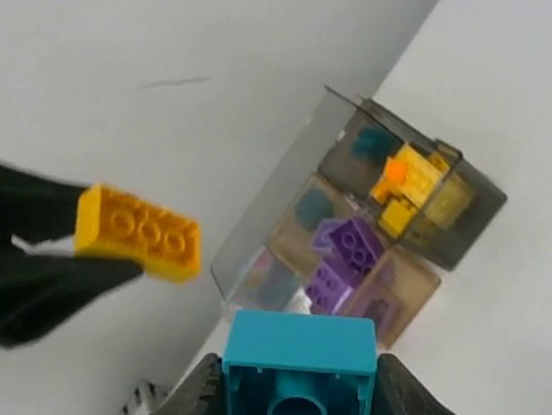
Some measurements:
Prompt: Turn the image a quarter turn counterclockwise. Which of the larger teal plastic brick located at (298, 372) or the small yellow plastic brick located at (118, 226) would then be further right?
(a) the small yellow plastic brick
(b) the larger teal plastic brick
Response: b

Prompt: In top-left-origin pixel coordinates, would checking whether the y of the larger teal plastic brick located at (298, 372) is below the y of the small yellow plastic brick located at (118, 226) numerically return true?
(a) yes
(b) no
Response: b

Prompt: Because of the small yellow plastic brick located at (118, 226), which side of the frame is the risky lane, right or left?
(a) left
(b) right
Response: a

